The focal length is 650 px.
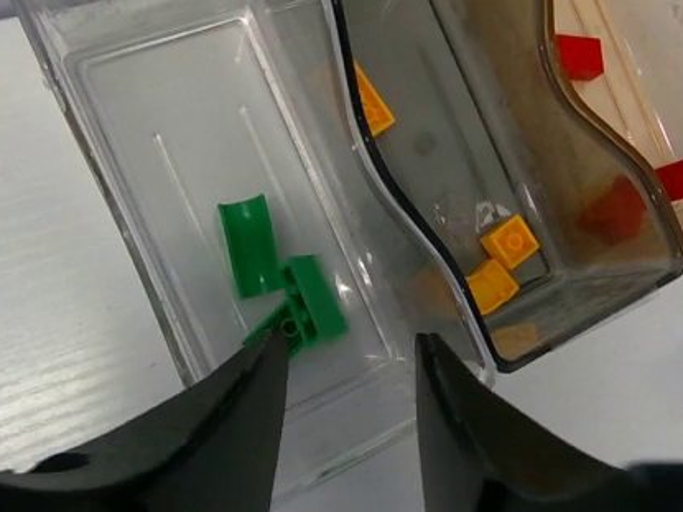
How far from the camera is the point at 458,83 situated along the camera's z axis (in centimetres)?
26.6

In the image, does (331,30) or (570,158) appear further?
(570,158)

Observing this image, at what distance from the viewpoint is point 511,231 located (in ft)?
0.834

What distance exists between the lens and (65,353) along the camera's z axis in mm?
218

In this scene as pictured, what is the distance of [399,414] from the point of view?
0.804 ft

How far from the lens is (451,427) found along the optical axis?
88mm

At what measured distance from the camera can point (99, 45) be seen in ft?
0.756

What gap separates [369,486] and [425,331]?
0.062m

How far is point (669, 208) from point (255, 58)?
0.516 ft

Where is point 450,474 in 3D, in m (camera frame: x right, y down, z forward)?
(0.014, 0.029, 0.083)

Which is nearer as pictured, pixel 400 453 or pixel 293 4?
pixel 293 4

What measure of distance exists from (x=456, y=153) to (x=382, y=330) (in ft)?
0.257

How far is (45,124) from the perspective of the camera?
22.6cm

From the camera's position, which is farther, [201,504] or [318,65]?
[318,65]

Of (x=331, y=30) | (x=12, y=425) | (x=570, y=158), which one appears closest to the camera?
(x=331, y=30)

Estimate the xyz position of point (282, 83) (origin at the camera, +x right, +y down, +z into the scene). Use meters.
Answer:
(-0.022, -0.065, 0.245)

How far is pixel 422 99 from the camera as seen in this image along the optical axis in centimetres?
26.1

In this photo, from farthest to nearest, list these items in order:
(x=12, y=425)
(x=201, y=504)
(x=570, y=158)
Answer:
(x=570, y=158) > (x=12, y=425) > (x=201, y=504)

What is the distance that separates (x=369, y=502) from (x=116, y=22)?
0.196m

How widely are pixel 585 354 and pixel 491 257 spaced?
0.061m

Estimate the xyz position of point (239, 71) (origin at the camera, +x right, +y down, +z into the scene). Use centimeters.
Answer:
(-3.8, -6.9, 24.4)

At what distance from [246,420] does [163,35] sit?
177mm

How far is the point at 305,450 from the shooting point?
0.234m
